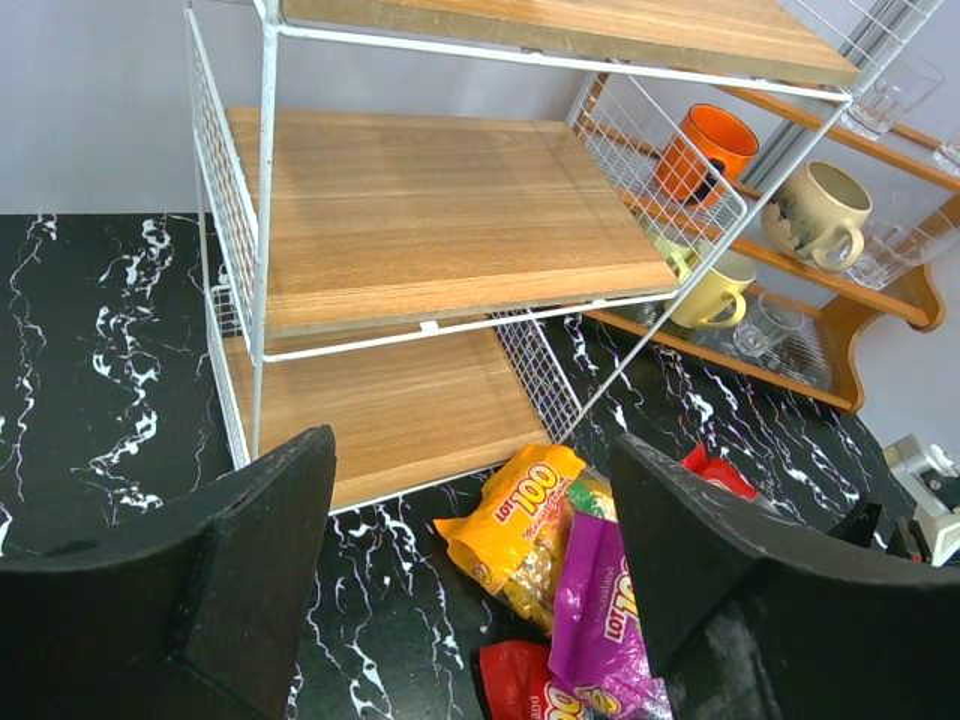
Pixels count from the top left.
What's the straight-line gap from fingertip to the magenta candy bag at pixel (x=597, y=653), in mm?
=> 312
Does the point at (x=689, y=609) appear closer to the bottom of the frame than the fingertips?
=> yes
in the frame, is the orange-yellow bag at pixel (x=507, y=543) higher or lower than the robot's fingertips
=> lower
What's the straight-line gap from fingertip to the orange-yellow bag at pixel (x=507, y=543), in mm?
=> 344
